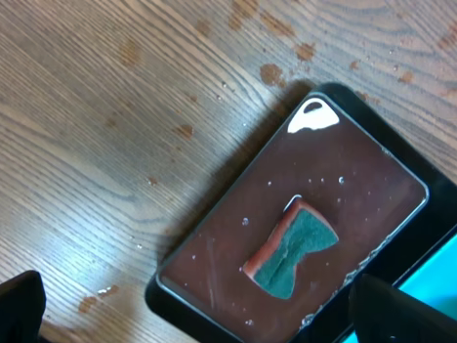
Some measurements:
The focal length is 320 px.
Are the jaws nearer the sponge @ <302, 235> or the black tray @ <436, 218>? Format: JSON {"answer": "sponge"}
